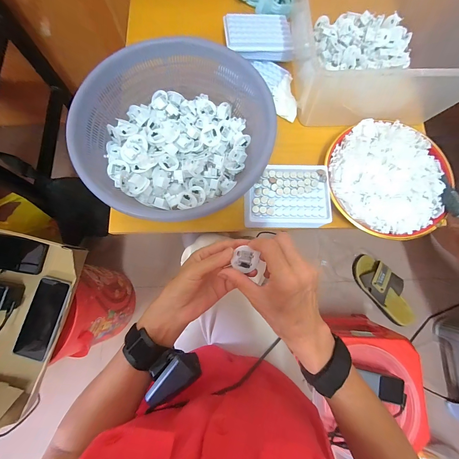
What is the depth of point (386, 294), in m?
0.838
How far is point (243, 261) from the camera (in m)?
0.284
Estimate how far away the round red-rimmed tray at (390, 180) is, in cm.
42.1
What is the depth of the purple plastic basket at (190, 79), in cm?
39.0
